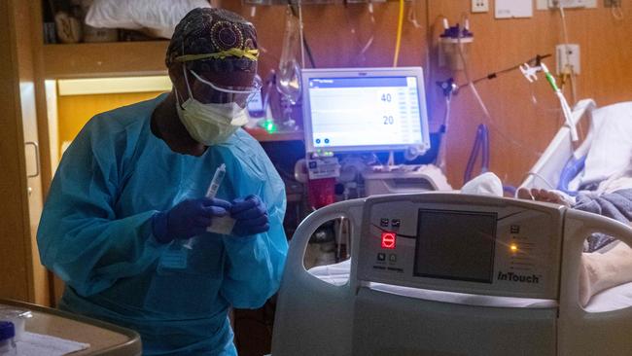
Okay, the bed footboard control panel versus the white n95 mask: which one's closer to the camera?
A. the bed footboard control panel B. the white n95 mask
A.
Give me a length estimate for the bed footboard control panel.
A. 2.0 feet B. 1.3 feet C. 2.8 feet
B.
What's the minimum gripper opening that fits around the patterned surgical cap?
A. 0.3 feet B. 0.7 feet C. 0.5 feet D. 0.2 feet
B.
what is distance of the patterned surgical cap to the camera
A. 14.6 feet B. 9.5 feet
B.
